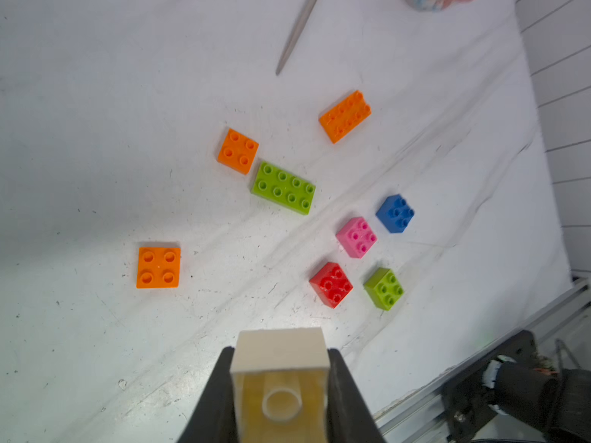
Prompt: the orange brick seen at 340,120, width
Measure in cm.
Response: 3.0

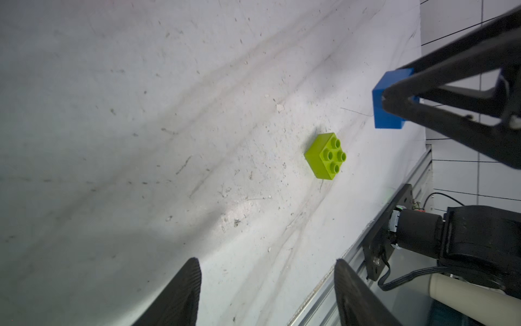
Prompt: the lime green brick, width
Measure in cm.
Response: 3.6

